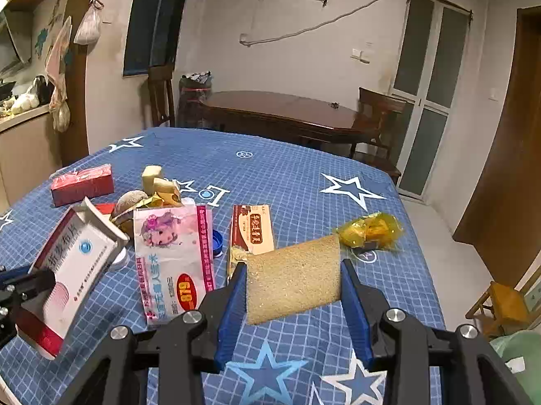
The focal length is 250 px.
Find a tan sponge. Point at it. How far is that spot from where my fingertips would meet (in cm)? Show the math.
Where the fingertips would meet: pixel (298, 277), depth ≈ 12.9 cm
Tan sponge: pixel (293, 280), depth ≈ 11.5 cm
Forward = object depth - fingertip depth = 11.5 - 12.9 = -1.4 cm
Right of the fingertips ≈ -0.2 cm
Down from the fingertips ≈ -0.3 cm
Distance = sqrt(forward^2 + right^2 + down^2) = sqrt((-1.4)^2 + (-0.2)^2 + (-0.3)^2) = 1.4 cm
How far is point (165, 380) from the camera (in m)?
0.048
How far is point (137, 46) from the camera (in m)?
1.316
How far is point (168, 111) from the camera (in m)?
1.801
